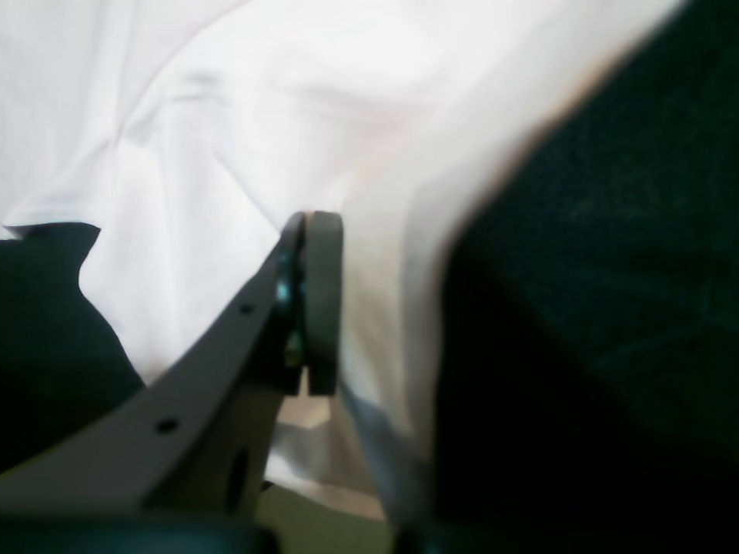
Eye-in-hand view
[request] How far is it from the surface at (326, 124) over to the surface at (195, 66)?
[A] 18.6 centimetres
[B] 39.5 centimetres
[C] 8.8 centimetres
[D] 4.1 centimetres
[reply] [D] 4.1 centimetres
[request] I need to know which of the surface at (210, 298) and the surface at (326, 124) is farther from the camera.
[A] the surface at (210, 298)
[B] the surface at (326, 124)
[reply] [A] the surface at (210, 298)
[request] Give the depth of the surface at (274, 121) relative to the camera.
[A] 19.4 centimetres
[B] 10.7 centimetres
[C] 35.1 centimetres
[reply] [B] 10.7 centimetres
